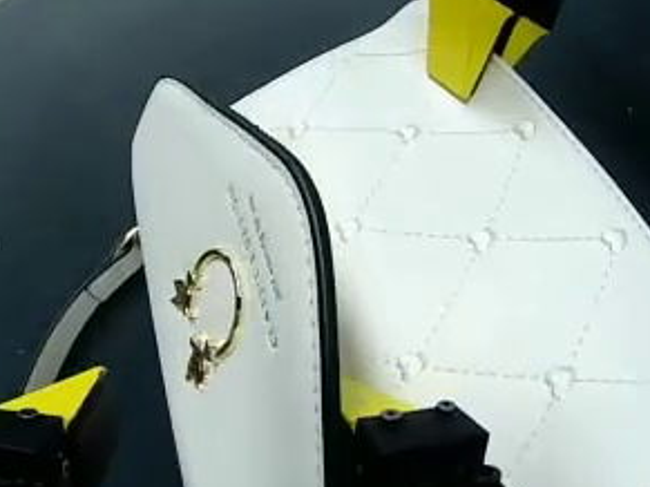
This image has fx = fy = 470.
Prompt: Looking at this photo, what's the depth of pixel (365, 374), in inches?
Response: 4.9 inches.

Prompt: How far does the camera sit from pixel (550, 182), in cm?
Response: 13.1 centimetres.

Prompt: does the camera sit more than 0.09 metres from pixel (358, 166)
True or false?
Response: True.

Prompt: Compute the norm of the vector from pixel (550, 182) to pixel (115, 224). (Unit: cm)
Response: 20.1 centimetres.

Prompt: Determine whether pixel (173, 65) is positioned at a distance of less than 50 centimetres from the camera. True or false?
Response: True.

